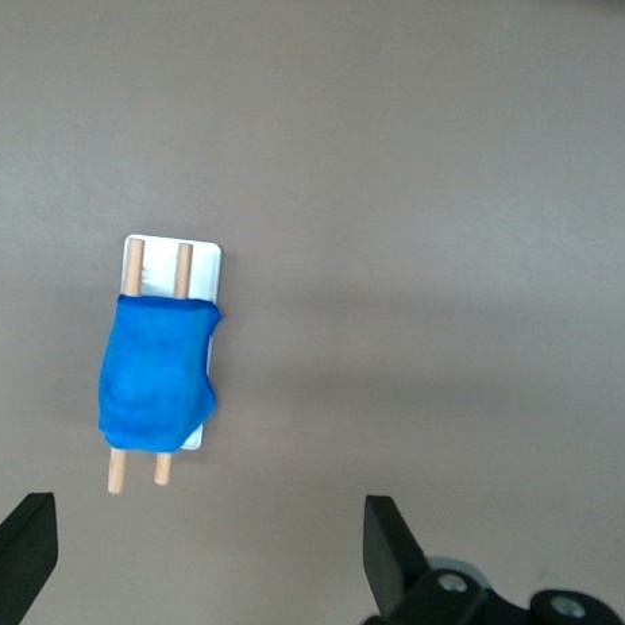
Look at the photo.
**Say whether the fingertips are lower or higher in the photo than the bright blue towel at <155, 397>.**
The fingertips are lower in the photo.

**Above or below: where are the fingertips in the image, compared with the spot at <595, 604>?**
In the image, the fingertips are above the spot at <595, 604>.

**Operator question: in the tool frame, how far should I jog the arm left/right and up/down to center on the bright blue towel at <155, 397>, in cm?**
To line the gripper up with the bright blue towel at <155, 397> in its own frame, it should move 7.2 cm to the left and 3.0 cm down.

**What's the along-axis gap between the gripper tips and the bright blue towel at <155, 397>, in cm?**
The bright blue towel at <155, 397>: 32.7 cm.

